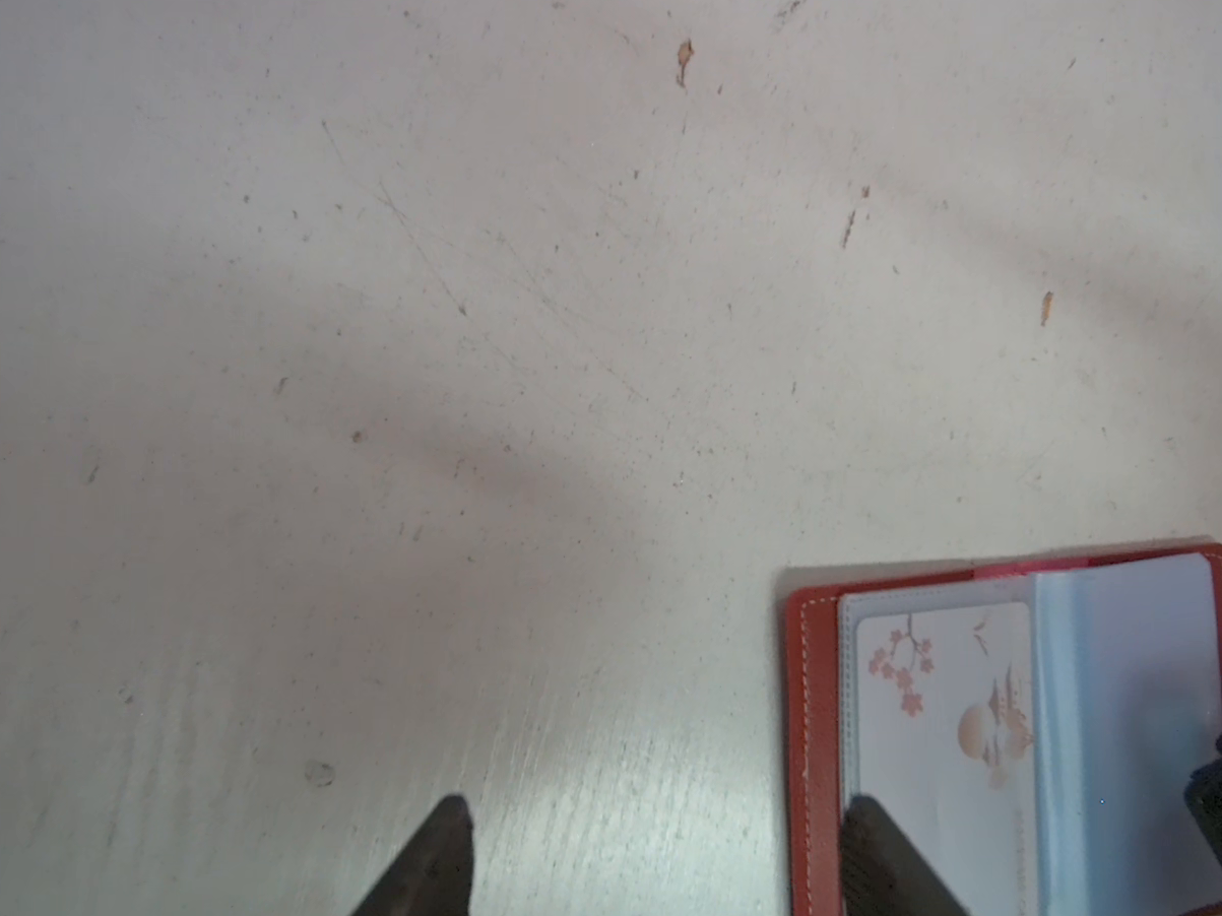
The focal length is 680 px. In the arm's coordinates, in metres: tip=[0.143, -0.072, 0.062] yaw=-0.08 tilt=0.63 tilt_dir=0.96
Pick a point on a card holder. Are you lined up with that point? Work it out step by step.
Card holder: pixel (1100, 699)
Spot straight below the gripper: (561, 725)
Error right in the image: about 0.149 m
Error up in the image: about -0.006 m (as if seen from straight overhead; perspective puts the point's pixel above the landing spot)
Image right, in the arm's axes = (cos(yaw), sin(yaw)) = (cos(-0.08), sin(-0.08)) = (0.997, -0.080)
Image up, in the arm's axes = (-sin(yaw), cos(yaw)) = (0.080, 0.997)
Move = error right * image right + error up * image up = 0.149 * (0.997, -0.080) + (-0.006) * (0.080, 0.997) = (0.148, -0.018) m
Target = tip + move = (0.143, -0.072) + (0.148, -0.018) = (0.291, -0.090) m
Distance to move = sqrt(0.148^2 + (-0.018)^2) = 0.149 m
Lined up (within 0.02 m)? 0.149 >= 0.02, so no
